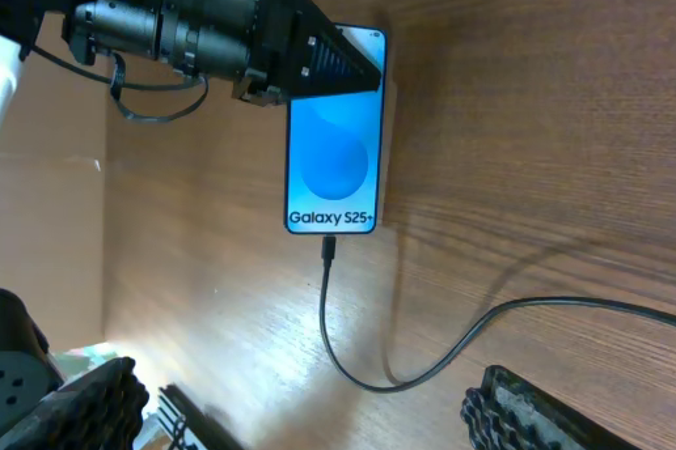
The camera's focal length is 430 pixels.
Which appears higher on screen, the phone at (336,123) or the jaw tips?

The phone at (336,123) is higher in the picture.

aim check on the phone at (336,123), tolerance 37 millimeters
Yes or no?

Yes

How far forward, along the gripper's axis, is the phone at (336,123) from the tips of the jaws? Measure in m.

That'd be 0.253 meters.

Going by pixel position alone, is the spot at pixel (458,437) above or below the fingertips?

The spot at pixel (458,437) appears below the fingertips in the shot.

